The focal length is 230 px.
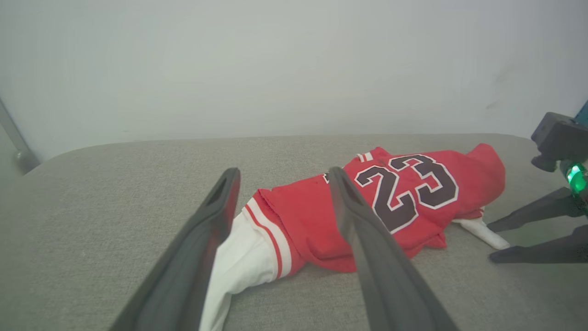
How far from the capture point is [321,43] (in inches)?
21.52

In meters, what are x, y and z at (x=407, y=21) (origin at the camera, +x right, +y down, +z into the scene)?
(0.288, -0.344, 0.549)

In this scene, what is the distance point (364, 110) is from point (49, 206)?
0.674 m

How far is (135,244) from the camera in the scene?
220mm

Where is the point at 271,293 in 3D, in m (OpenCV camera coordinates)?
(-0.018, 0.115, 0.190)

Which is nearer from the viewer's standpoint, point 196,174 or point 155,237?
point 155,237

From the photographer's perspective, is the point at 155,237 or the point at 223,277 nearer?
the point at 223,277

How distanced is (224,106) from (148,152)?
258mm

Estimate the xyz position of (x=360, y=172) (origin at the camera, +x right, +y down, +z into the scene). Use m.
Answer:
(0.081, 0.017, 0.270)

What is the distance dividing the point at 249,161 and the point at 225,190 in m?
0.273

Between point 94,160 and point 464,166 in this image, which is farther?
point 94,160

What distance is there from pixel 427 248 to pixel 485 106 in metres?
0.734

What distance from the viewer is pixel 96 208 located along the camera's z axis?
0.847 ft

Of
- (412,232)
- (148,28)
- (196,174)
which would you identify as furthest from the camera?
(148,28)

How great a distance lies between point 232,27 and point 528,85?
935mm

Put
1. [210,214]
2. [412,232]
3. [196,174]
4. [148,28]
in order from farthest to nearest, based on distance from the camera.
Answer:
[148,28] > [196,174] > [412,232] > [210,214]

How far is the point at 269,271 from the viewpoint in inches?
7.32

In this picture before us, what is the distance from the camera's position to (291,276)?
20.2 centimetres

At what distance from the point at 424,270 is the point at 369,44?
53.3cm

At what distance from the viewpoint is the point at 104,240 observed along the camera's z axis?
22.3cm

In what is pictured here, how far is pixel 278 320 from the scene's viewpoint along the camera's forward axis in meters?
0.174

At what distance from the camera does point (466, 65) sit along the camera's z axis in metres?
0.632

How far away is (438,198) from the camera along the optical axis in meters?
0.231
